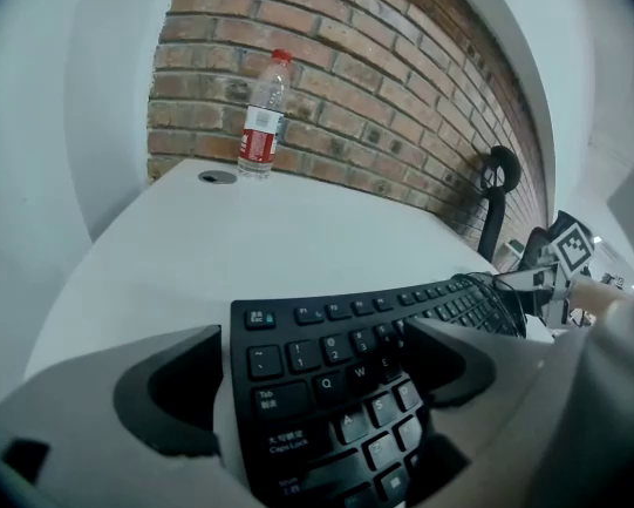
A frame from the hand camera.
Q: Tell me the distance from the viewpoint to the spot at 285,164. Answer in cm. Number only.
A: 37.0
Q: What is the distance between the camera and the spot at 216,255? Answer in cm. Number only.
A: 15.0
Q: Estimate the extra distance from the camera to the spot at 462,210 compared with the spot at 233,242. Answer in cm. Number only.
A: 49.9
Q: Find the distance between the spot at 325,268 and the camera. Answer in cm. Number only.
A: 18.6
Q: Report the depth value at the spot at 277,130. Answer in cm. Number only.
A: 25.5
